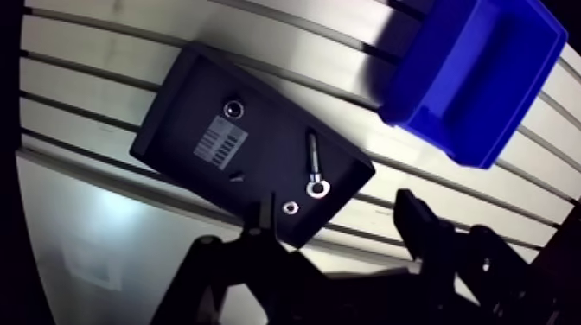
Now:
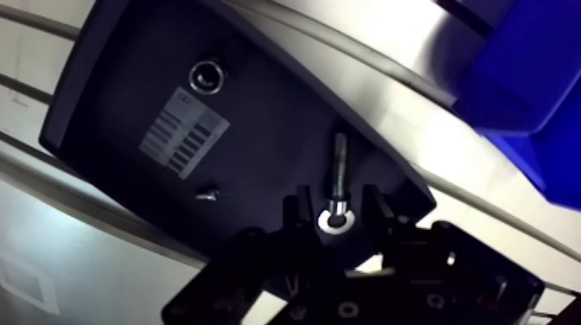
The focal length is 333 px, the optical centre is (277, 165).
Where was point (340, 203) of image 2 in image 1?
[316, 175]
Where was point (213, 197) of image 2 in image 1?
[241, 179]
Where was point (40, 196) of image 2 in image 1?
[119, 192]
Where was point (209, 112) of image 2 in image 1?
[236, 128]
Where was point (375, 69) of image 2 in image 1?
[330, 95]
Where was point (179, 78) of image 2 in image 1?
[217, 110]
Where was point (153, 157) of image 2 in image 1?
[202, 158]
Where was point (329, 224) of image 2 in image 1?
[314, 191]
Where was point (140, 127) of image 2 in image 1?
[194, 140]
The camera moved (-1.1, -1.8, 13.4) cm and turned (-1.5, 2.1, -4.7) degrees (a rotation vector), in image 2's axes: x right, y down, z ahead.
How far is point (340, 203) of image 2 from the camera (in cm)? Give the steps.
In image 1: (316, 175)
Lens distortion: small
With the camera's turn undone = (316, 175) rotated by (1.5, -2.1, 4.7) degrees = (303, 169)
Disparity in x = 303 - 340 = -37 px
Pixels from centre = 303 - 277 = 26 px
Depth = (focal length · move right - pixels from centre · move ahead) / disparity = (333 · (-1.1) - 26 · 13.4) / (-37) = (-366.3 - 348.4) / (-37) = -714.7 / (-37) = 19.3 cm
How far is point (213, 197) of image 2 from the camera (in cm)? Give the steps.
In image 1: (241, 179)
Lens distortion: small
With the camera's turn undone = (241, 179) rotated by (1.5, -2.1, 4.7) degrees = (228, 167)
Disparity in y = 167 - 197 = -30 px
Pixels from centre = 167 - 165 = 2 px
Depth = (focal length · move down - pixels from centre · move ahead) / disparity = (333 · (-1.8) - 2 · 13.4) / (-30) = (-599.4 - 26.8) / (-30) = -626.2 / (-30) = 20.9 cm
